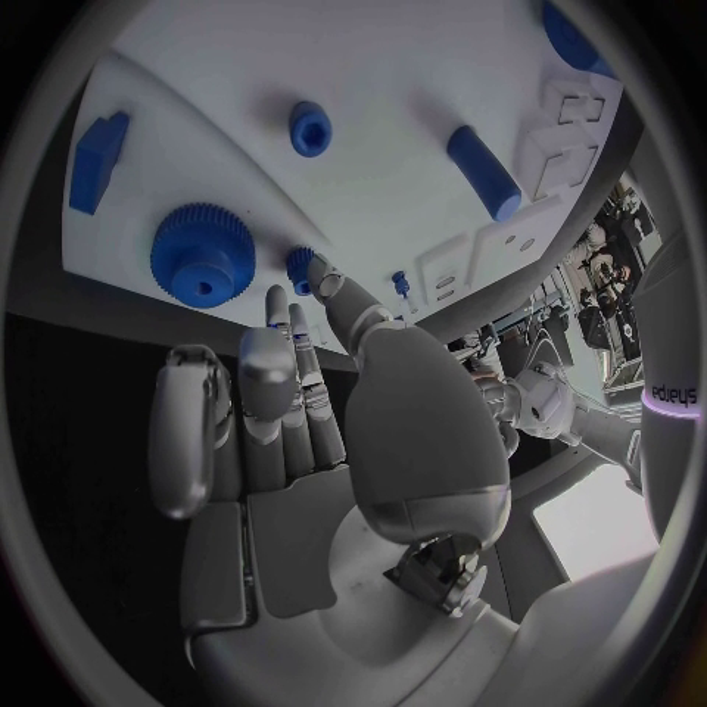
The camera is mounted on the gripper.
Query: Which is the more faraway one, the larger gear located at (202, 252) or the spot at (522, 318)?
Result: The spot at (522, 318)
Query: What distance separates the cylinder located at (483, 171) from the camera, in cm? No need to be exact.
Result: Around 6 centimetres
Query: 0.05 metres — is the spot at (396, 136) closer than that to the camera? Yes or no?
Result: No
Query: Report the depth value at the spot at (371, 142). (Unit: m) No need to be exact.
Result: Around 0.07 metres
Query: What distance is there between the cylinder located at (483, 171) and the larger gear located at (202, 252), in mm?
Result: Around 126 millimetres
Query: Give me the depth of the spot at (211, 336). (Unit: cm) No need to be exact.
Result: Around 17 centimetres
